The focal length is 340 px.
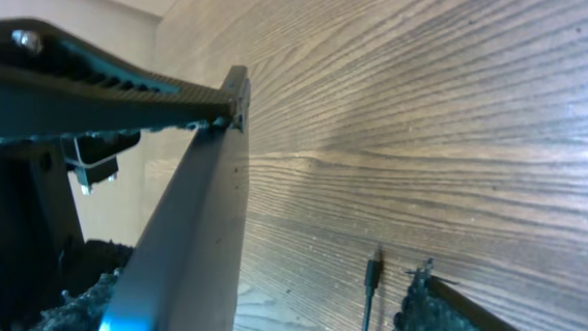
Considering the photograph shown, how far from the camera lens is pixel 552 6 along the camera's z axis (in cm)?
18.9

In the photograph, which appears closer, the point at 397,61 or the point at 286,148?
the point at 397,61

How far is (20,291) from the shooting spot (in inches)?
4.67

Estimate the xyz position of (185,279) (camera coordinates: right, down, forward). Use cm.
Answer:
(-2.0, 2.1, 6.1)

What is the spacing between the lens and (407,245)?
24.7 centimetres

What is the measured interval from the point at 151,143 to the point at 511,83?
81.3 cm

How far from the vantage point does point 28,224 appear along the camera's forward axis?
0.12 metres

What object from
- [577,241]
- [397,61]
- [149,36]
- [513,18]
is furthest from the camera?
[149,36]

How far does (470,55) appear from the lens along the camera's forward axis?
0.729 feet

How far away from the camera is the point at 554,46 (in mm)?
187

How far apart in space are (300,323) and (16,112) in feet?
1.04

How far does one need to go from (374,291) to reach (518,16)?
204mm

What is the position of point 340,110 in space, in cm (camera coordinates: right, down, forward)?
(4.3, -5.1, 31.2)

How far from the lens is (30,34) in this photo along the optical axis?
0.09 meters

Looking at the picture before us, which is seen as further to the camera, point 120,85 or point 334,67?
point 334,67

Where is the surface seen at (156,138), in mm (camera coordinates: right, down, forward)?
(-345, -67, 825)

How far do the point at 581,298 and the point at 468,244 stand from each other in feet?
0.18

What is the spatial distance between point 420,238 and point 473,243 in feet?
0.12

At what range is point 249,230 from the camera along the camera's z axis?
0.42m

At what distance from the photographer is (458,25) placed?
0.755ft

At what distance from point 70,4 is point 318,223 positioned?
87.5cm

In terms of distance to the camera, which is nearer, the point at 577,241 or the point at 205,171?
the point at 205,171

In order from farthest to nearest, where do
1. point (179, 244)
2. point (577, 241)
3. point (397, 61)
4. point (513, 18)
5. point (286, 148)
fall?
point (286, 148), point (397, 61), point (513, 18), point (577, 241), point (179, 244)
